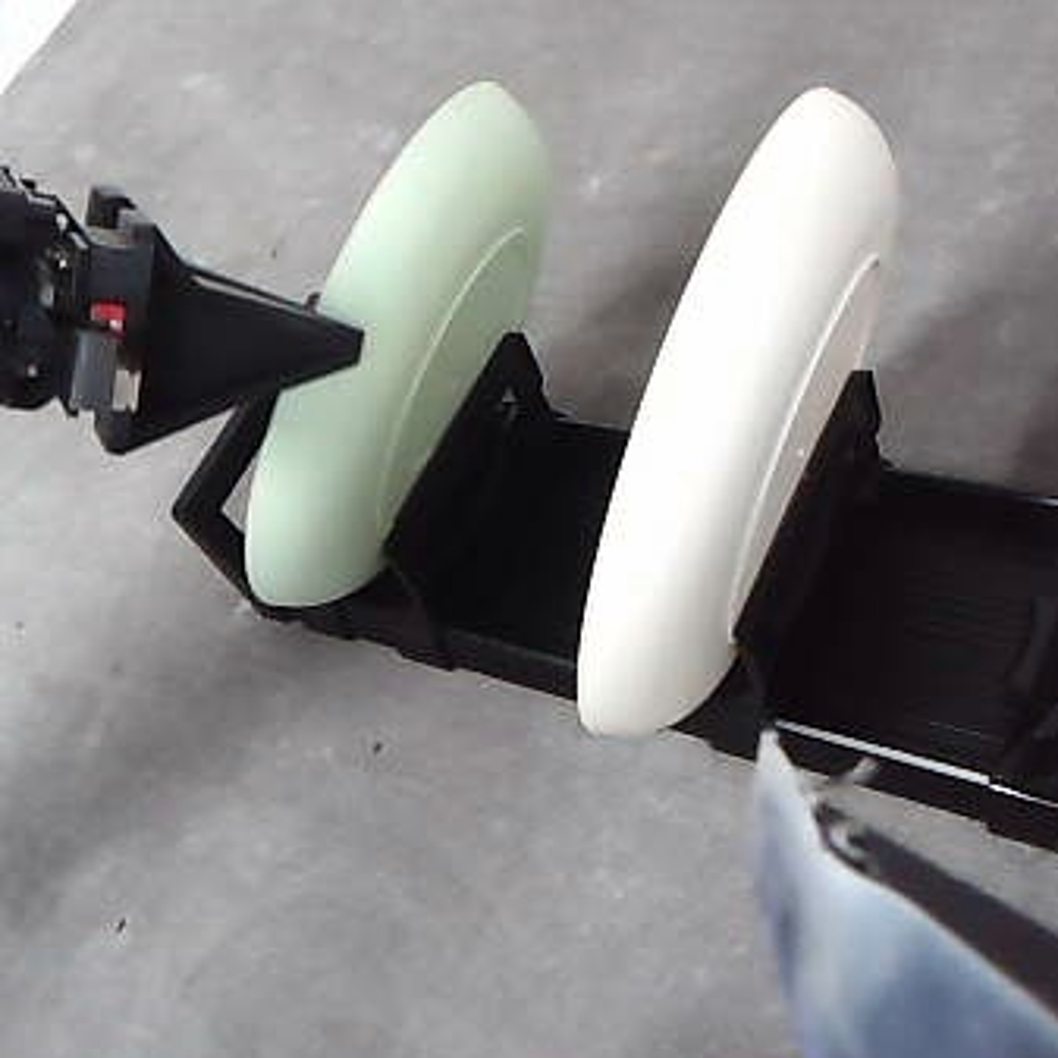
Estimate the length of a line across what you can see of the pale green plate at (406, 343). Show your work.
Physical size: about 18.1 cm
Opposite edges: (255, 593), (527, 116)
Size in pixels = sqrt((527 - 255)^2 + (593 - 116)^2) = 549 px
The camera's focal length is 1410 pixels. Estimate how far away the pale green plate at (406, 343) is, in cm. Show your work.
Depth = focal length * physical size / size in pixels = 1410 * 18.1 / 549 = 46.5 cm
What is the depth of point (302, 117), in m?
0.825
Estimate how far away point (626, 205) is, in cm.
66.3
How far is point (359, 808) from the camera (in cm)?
53.3
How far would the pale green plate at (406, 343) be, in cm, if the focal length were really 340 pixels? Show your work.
Depth = focal length * physical size / size in pixels = 340 * 18.1 / 549 = 11.2 cm
